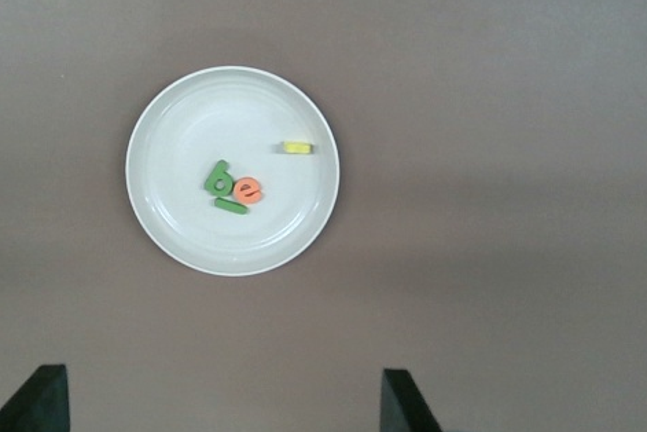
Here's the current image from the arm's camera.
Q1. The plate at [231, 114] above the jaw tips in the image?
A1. Yes.

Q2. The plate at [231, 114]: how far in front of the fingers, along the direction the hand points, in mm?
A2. 347 mm.

